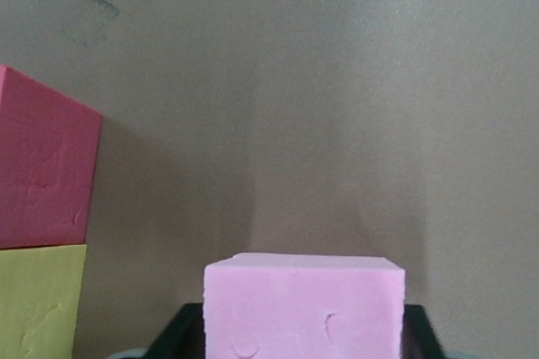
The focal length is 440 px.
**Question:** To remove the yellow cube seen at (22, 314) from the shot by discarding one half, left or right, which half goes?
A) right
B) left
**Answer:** B

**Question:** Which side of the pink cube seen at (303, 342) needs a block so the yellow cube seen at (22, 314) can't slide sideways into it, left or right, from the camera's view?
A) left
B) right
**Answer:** A

